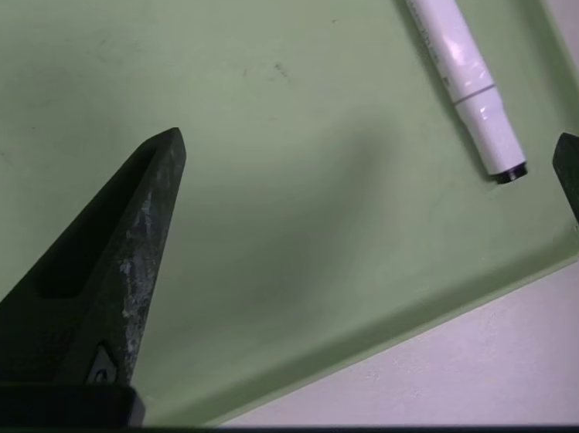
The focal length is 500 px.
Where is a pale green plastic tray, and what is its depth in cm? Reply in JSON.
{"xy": [66, 34], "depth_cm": 19.4}
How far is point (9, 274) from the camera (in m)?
0.186
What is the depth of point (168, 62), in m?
0.197
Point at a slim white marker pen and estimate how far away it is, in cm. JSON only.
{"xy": [434, 26], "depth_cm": 19.3}
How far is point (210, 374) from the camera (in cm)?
18.9
